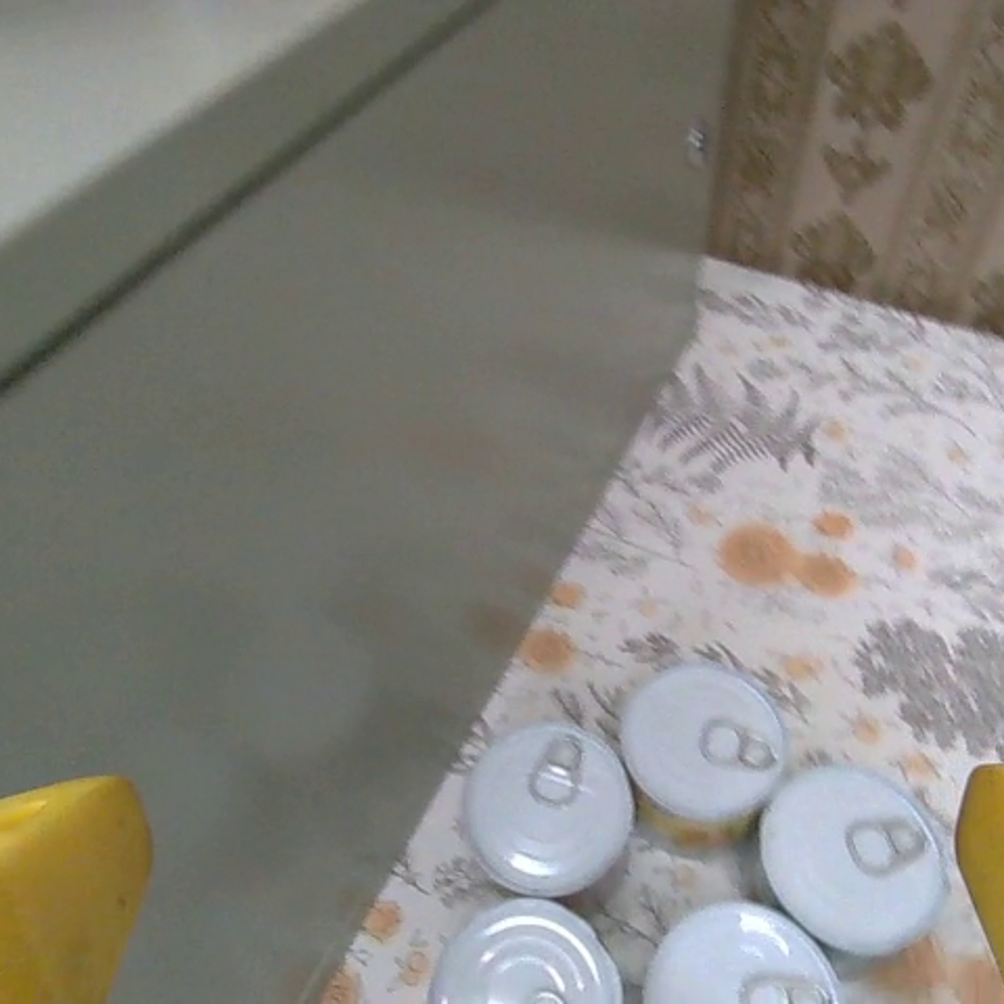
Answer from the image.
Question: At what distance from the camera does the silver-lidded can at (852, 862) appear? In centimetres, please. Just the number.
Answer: 33.4

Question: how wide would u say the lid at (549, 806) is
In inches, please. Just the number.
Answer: 2.8

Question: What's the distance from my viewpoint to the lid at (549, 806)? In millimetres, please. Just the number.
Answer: 354

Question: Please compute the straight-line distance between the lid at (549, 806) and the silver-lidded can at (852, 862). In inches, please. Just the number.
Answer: 5.0

